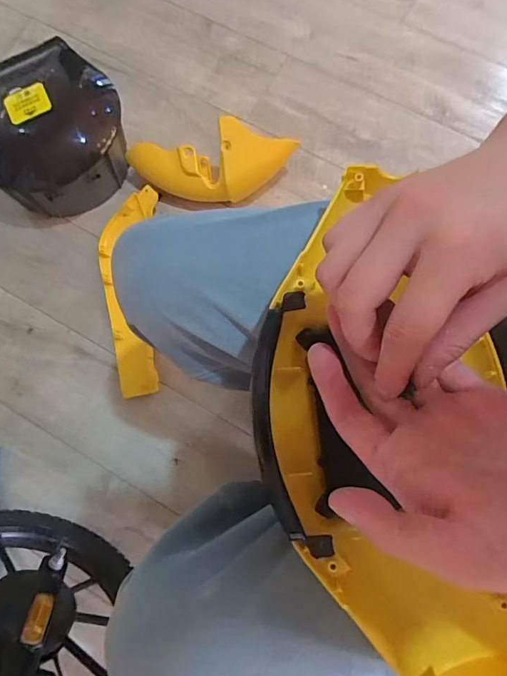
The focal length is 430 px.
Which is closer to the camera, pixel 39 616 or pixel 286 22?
pixel 39 616

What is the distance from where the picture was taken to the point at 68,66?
85.7cm

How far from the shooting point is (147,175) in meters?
0.888

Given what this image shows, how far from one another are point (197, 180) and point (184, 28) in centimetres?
45.7

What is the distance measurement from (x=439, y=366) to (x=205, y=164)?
84.0cm

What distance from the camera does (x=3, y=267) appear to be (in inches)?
35.52

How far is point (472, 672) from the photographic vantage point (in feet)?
0.907

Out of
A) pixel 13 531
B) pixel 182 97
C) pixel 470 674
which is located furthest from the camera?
pixel 182 97

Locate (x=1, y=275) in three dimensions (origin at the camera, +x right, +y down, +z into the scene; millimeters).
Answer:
(-529, -128, 897)

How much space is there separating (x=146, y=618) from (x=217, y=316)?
24.3 centimetres

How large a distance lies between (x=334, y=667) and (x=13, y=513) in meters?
0.617

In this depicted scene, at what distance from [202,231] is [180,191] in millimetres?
570

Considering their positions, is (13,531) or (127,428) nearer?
(13,531)

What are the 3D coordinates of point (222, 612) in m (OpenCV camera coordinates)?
(-0.023, 0.198, 0.297)

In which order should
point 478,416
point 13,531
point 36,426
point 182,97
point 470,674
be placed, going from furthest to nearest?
point 182,97 → point 36,426 → point 13,531 → point 470,674 → point 478,416

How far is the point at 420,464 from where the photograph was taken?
206mm

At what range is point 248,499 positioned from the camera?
0.401 metres

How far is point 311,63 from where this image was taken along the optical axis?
104.5 centimetres

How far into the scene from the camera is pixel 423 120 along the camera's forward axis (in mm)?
1013

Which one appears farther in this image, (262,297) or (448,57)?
(448,57)

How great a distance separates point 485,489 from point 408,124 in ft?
3.311

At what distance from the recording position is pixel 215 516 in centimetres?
38.5

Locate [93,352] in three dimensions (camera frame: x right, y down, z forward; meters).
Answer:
(-0.323, 0.031, 0.859)
